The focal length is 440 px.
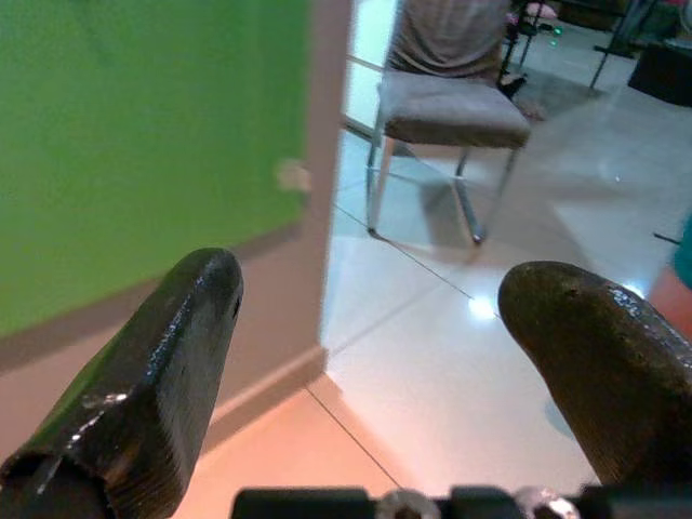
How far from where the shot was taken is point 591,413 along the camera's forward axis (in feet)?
0.245

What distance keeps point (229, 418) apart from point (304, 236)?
0.370 meters

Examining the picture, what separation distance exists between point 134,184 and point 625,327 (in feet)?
1.441

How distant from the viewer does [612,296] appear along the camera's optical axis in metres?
0.075

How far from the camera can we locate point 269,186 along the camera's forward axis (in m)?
0.538

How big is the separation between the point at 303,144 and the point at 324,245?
0.216m

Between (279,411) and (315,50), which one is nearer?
(315,50)

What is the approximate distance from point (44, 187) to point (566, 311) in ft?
1.378

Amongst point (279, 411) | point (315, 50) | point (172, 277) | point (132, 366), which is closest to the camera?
point (132, 366)

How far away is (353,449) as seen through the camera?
2.676 feet

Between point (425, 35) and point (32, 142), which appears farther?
point (425, 35)

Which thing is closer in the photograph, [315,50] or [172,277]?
[172,277]

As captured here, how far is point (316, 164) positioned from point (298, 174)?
1.30 inches

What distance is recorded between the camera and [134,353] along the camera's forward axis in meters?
0.063

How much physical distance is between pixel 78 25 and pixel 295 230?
0.357 meters

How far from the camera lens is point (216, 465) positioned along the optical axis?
0.766 meters

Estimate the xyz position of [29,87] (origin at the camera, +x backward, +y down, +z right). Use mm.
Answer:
(-331, -126, -239)

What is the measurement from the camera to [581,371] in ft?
0.251

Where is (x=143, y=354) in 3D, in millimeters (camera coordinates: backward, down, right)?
(-62, 14, -29)

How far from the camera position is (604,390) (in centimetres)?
7.1

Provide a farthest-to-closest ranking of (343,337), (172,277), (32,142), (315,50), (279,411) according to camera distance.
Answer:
(343,337)
(279,411)
(315,50)
(32,142)
(172,277)

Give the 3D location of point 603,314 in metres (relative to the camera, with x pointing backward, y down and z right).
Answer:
(-0.073, 0.010, 0.043)

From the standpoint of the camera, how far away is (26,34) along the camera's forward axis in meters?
0.315
